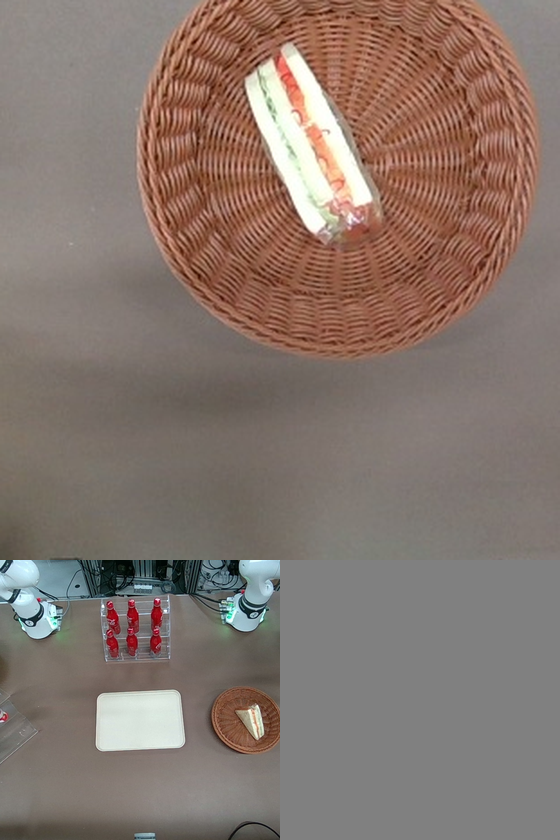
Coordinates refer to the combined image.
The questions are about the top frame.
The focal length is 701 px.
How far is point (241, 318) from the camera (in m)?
0.551
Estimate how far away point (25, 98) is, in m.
0.541
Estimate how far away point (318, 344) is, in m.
0.559
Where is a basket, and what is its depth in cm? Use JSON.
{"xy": [193, 231], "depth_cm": 54.7}
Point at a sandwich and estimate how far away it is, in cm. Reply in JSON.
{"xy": [312, 145], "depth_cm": 46.6}
